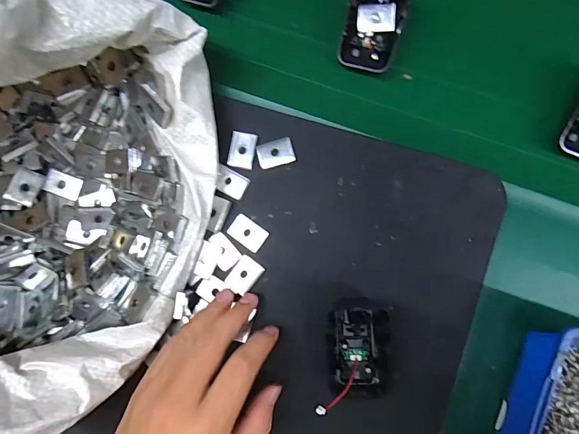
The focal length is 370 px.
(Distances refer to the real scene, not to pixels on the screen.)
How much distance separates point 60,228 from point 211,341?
0.17 metres

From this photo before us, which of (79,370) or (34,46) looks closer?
(34,46)

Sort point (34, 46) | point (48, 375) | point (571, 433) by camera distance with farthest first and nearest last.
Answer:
1. point (571, 433)
2. point (48, 375)
3. point (34, 46)

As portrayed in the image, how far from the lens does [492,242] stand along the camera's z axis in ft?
0.92

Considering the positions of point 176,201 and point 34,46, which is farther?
point 176,201

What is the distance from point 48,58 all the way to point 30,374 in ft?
0.64

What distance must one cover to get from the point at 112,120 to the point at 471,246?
0.30 meters

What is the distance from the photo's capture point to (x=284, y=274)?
0.29 meters

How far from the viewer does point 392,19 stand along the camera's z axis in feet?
0.96

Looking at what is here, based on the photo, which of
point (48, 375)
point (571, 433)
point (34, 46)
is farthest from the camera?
point (571, 433)

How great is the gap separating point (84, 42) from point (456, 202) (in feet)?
0.90

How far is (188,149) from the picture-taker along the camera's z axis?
272 mm

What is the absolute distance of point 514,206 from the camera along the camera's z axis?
280 millimetres

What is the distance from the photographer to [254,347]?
25.0 centimetres

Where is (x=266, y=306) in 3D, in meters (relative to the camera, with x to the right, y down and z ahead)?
(-0.018, 0.071, 0.293)

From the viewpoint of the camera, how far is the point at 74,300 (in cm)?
27.9

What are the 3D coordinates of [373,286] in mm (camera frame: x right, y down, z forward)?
(65, 54, 286)

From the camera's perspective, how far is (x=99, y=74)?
29.5 centimetres

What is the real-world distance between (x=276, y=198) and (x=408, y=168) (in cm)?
10.6

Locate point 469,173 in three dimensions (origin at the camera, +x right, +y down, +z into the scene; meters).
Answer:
(0.137, -0.033, 0.281)

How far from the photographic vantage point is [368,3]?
295mm

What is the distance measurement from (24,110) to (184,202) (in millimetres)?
159

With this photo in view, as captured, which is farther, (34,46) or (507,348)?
(507,348)
